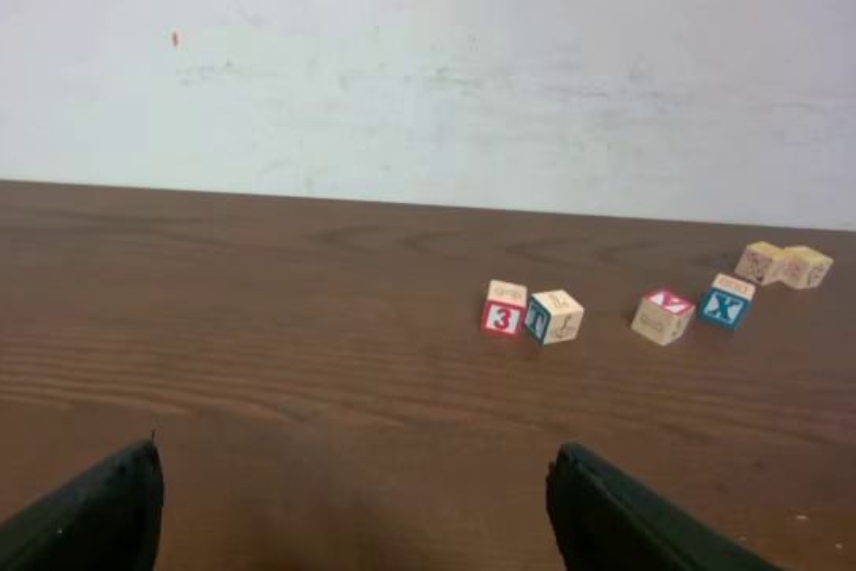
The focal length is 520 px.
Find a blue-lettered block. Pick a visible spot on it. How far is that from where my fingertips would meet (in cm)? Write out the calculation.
Where the fingertips would meet: pixel (352, 469), depth ≈ 9.5 cm
Blue-lettered block: pixel (731, 292), depth ≈ 42.1 cm
Forward = object depth − fingertip depth = 42.1 − 9.5 = 32.6 cm
Right of the fingertips ≈ 31.1 cm
Down from the fingertips ≈ -2.9 cm
Straight-line distance = √(forward² + right² + down²) = √(32.6² + 31.1² + (-2.9)²) = 45.1 cm
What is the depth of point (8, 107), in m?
0.567
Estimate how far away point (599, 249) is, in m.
0.540
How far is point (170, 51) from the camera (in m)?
0.531
